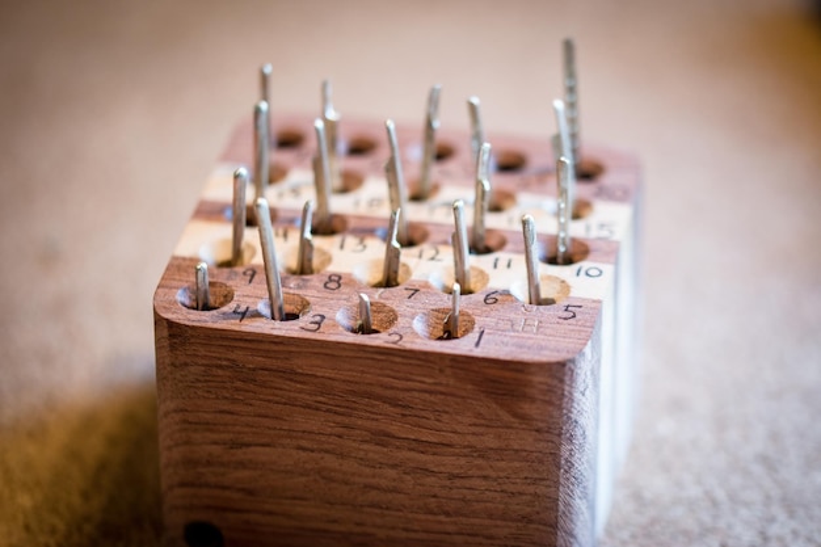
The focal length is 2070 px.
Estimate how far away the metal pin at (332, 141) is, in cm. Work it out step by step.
Edge pixels: (329, 81), (332, 188)
True size ≈ 2.0 cm
Size in the image = √((332 − 329)² + (188 − 81)²) = 107 px
Depth = focal length × true size / size in the image = 2070 × 2.0 / 107 = 38.7 cm
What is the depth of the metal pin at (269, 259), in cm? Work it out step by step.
Edge pixels: (260, 197), (279, 321)
True size ≈ 2.1 cm
Size in the image = √((279 − 260)² + (321 − 197)²) = 125 px
Depth = focal length × true size / size in the image = 2070 × 2.1 / 125 = 34.8 cm
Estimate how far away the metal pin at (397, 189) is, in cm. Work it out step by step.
Edge pixels: (386, 120), (405, 244)
True size ≈ 2.3 cm
Size in the image = √((405 − 386)² + (244 − 120)²) = 125 px
Depth = focal length × true size / size in the image = 2070 × 2.3 / 125 = 38.1 cm
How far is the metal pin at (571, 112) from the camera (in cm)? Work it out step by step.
Edge pixels: (569, 37), (575, 170)
True size ≈ 2.5 cm
Size in the image = √((575 − 569)² + (170 − 37)²) = 133 px
Depth = focal length × true size / size in the image = 2070 × 2.5 / 133 = 38.9 cm
